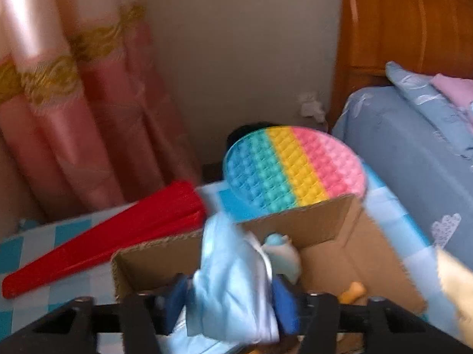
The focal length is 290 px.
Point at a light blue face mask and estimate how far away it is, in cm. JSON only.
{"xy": [229, 296], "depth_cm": 12.9}
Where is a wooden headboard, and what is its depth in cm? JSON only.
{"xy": [418, 12], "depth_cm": 68.4}
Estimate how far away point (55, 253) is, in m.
0.287
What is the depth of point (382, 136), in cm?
75.2
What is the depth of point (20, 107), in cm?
32.4
